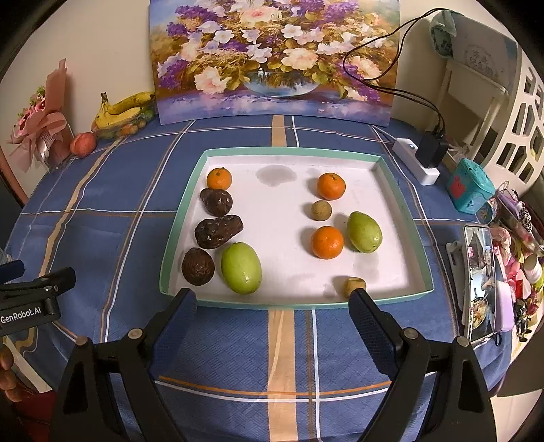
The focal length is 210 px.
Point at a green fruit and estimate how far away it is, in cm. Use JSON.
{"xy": [240, 264], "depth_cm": 18.6}
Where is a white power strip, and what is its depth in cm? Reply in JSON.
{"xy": [405, 148], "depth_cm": 33.0}
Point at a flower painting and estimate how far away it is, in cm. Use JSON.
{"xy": [223, 57], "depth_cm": 32.6}
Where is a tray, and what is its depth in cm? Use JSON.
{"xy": [272, 189], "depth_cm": 28.5}
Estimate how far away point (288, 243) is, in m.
0.238
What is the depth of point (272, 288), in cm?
20.9
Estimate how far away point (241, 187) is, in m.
0.287
